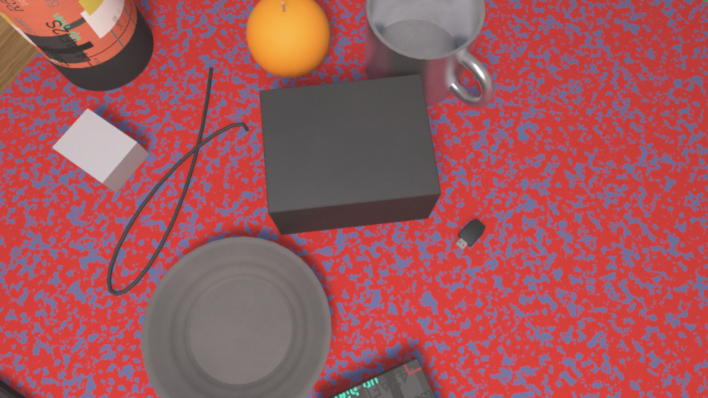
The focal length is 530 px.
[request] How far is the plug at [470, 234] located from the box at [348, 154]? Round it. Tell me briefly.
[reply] 13 cm or so.
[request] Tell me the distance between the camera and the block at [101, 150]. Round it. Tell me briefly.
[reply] Depth: 43 cm.
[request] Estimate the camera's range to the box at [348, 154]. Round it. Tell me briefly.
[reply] It's about 38 cm away.
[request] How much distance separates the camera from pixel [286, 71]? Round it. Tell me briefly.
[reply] Close to 44 cm.
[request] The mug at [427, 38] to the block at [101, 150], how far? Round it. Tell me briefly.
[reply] ~30 cm
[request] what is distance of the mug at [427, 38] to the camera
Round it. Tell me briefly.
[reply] Estimated at 48 cm.
